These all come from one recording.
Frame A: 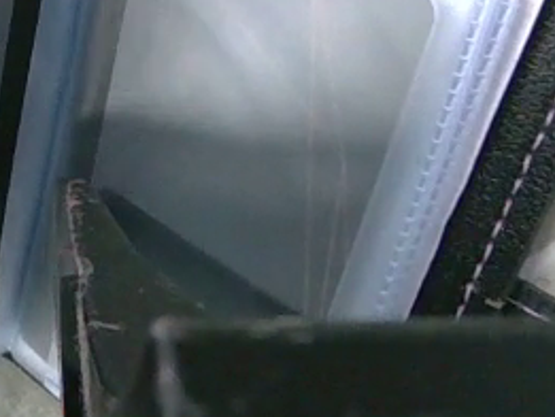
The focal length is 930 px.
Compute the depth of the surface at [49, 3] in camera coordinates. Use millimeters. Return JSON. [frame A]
{"result_mm": 142}
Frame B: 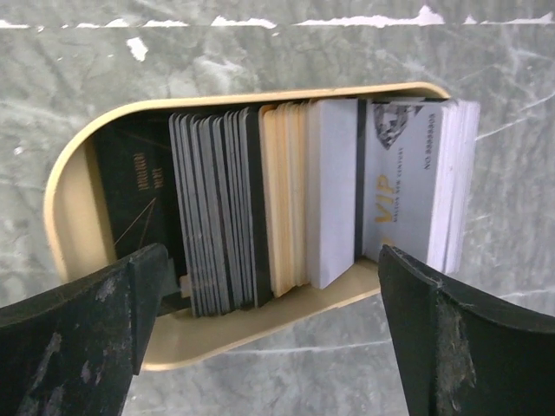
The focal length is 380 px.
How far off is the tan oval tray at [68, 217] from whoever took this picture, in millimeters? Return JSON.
{"result_mm": 146}
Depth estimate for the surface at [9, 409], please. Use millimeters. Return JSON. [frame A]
{"result_mm": 181}
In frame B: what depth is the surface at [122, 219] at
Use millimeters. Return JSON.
{"result_mm": 154}
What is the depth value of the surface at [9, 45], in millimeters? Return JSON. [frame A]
{"result_mm": 144}
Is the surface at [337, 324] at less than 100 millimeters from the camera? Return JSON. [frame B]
{"result": false}
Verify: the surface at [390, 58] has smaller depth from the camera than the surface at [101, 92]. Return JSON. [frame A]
{"result": true}
